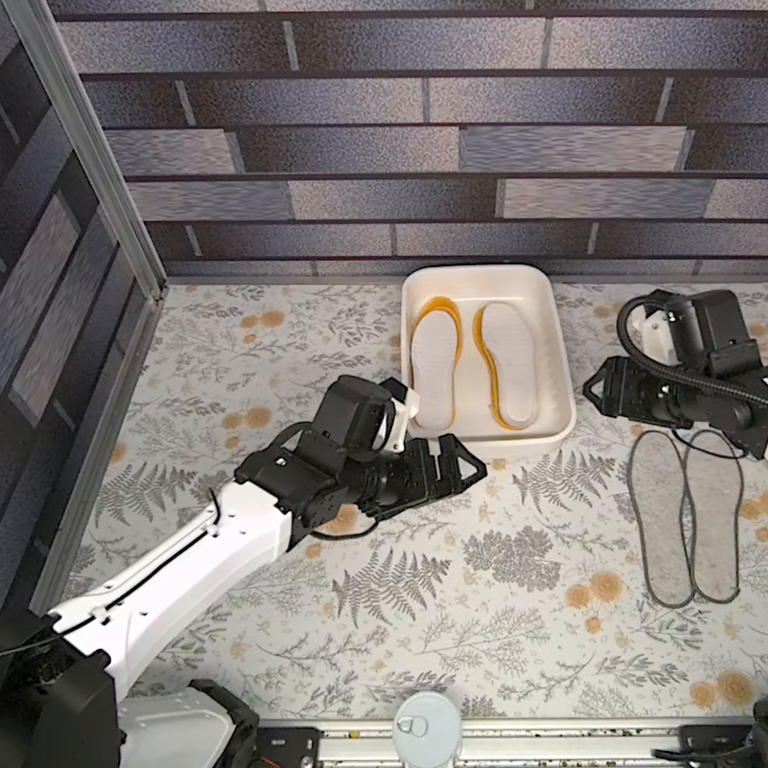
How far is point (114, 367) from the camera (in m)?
1.16
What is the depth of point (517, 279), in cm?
118.7
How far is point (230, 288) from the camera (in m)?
1.22
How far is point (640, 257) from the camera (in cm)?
124.7
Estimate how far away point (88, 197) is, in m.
1.08
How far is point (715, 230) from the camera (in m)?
1.20
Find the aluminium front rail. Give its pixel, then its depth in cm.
(570, 760), 77.3 cm
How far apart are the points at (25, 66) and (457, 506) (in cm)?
83.0
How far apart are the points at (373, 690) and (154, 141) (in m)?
0.85
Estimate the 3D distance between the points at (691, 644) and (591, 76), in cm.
78.1
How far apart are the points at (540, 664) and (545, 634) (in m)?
0.04
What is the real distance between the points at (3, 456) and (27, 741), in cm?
55.1
